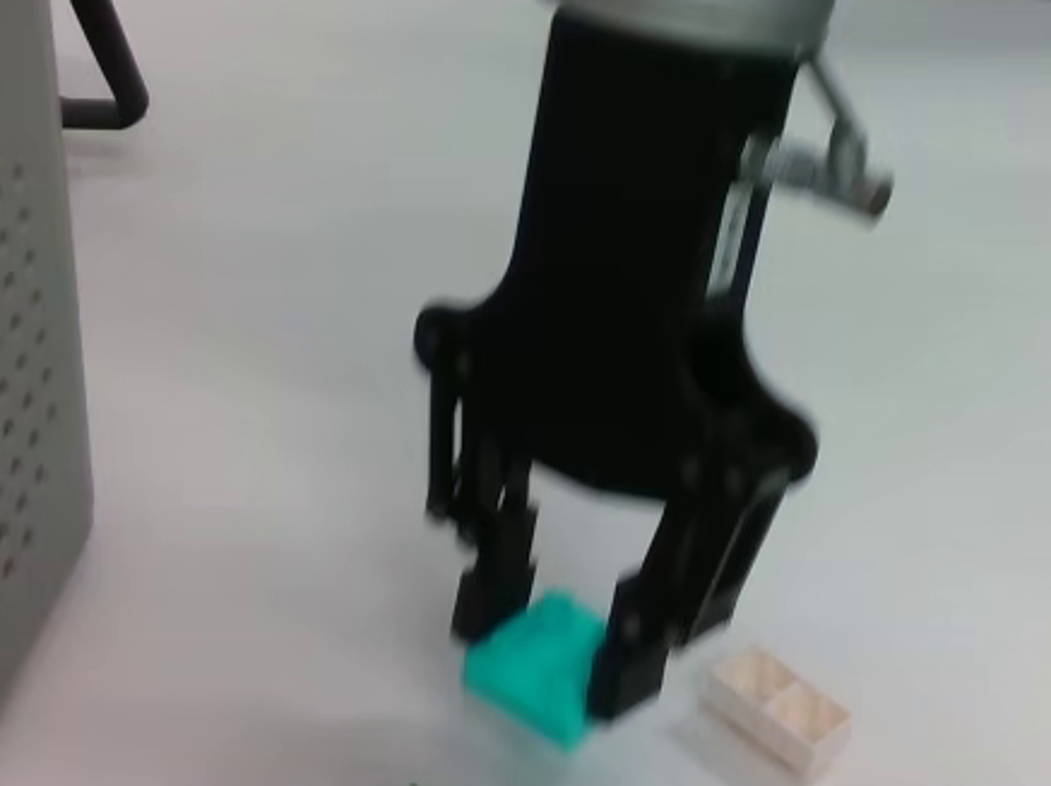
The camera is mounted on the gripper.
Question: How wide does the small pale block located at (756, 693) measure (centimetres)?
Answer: 1.8

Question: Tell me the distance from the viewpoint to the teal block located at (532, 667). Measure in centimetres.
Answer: 31.9

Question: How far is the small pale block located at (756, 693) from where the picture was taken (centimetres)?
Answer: 33.7

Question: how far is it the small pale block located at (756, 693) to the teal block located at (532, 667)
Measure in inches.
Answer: 2.2

